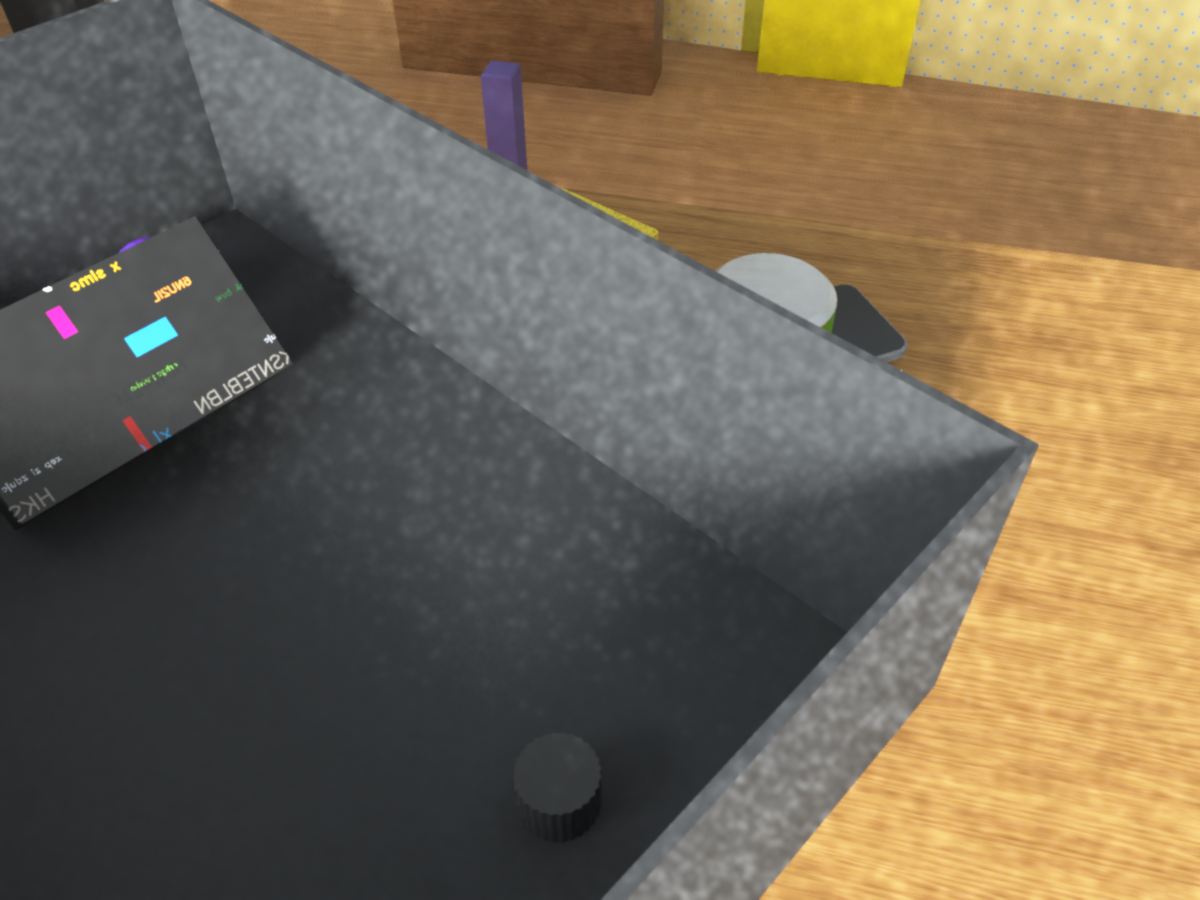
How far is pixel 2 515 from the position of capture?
0.58m

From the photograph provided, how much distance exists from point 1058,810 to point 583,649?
0.743 ft

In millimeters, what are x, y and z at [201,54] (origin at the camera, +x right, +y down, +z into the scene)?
(-260, -258, 681)

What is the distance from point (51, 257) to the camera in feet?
2.28

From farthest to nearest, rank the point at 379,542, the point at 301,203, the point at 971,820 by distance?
1. the point at 301,203
2. the point at 379,542
3. the point at 971,820

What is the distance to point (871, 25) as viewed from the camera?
265.0 cm

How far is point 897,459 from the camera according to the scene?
0.43 meters

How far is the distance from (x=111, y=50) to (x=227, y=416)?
24.7 centimetres

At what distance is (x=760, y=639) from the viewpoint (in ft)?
1.71

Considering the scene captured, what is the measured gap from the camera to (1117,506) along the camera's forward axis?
0.58 m

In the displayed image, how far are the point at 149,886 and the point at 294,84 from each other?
0.44m

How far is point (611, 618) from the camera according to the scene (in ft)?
1.74

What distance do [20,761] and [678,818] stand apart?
1.144ft

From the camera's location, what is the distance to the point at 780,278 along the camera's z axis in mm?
526

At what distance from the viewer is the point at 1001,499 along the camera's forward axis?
14.95 inches

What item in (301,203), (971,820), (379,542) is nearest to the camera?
(971,820)

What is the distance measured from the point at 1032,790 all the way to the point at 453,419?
0.37 m

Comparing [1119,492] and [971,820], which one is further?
[1119,492]

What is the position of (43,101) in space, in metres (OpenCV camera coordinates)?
(-0.343, -0.215, 0.642)

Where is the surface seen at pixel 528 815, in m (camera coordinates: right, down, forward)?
(-0.030, 0.155, 0.441)

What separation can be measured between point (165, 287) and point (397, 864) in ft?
1.07
